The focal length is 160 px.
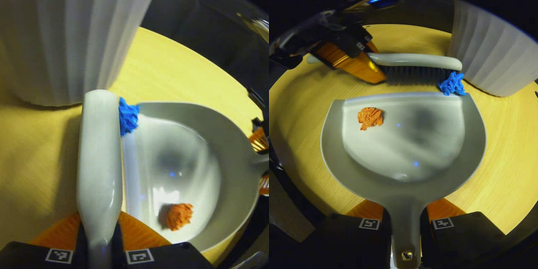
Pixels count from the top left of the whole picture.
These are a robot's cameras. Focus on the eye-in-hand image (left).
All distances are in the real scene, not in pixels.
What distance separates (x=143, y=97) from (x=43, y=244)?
0.245m

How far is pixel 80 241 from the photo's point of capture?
73 millimetres

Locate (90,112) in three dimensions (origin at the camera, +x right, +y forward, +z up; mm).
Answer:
(-36, 123, 21)

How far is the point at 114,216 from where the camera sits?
0.095m

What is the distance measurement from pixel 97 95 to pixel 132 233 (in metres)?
0.132

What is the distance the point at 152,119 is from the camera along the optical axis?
0.721ft

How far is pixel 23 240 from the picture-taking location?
0.104 meters

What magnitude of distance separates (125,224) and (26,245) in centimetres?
7.6

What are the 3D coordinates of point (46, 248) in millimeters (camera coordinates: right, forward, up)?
(-43, 52, -73)

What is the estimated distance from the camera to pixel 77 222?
97mm

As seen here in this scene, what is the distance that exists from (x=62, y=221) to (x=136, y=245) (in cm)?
6.2

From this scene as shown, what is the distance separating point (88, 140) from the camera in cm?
11.2

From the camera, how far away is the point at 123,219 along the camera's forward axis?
11.1 cm

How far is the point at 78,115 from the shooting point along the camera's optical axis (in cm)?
19.0

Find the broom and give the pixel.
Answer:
(99,158)
